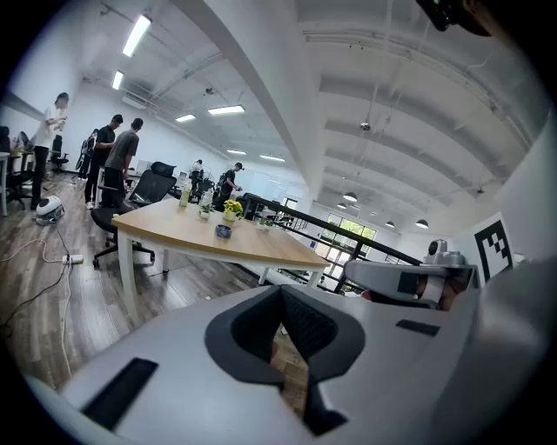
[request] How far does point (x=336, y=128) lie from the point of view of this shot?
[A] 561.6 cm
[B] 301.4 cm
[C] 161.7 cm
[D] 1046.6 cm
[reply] B
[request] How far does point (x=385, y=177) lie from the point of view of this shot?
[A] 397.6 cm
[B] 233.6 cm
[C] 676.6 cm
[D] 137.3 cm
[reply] A
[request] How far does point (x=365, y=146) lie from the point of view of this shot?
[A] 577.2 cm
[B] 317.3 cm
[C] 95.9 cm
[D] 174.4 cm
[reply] B
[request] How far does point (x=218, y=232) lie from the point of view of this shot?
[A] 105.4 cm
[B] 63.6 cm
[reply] B
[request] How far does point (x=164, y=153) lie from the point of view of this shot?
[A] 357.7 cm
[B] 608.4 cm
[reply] A
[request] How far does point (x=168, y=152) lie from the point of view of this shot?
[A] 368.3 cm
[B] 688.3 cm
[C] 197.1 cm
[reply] A
